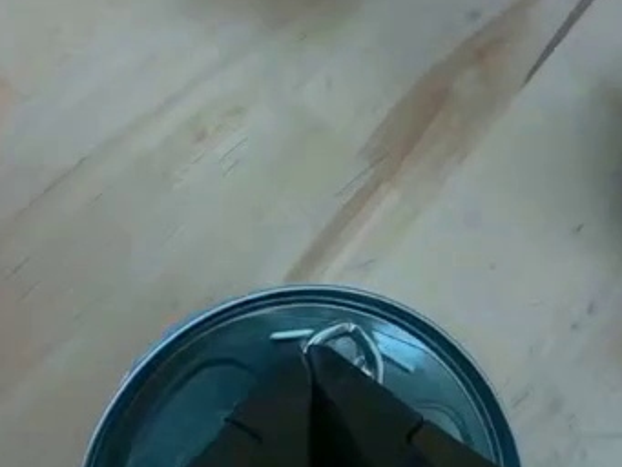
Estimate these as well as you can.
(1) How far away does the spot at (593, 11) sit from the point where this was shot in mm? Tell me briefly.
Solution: Depth: 164 mm.
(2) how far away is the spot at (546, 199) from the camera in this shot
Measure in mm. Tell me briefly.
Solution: Around 154 mm.
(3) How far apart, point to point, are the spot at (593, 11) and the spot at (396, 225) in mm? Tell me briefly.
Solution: approx 80 mm
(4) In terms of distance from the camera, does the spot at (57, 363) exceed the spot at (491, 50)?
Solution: No.
